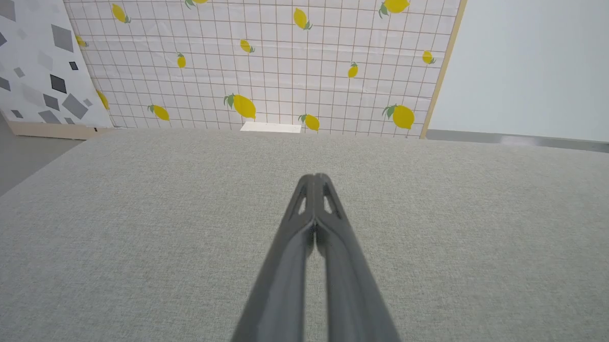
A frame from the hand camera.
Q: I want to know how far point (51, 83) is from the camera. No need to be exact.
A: Close to 86 cm.
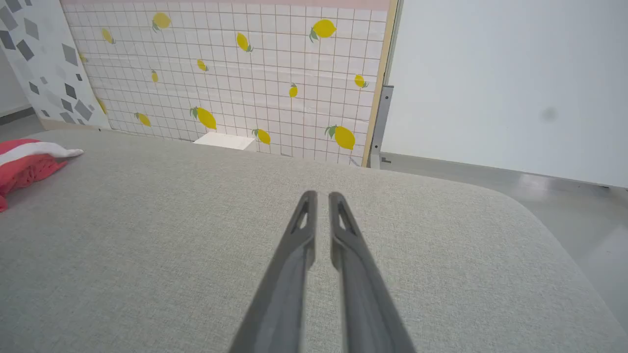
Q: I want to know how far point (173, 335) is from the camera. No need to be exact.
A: Close to 19 cm.
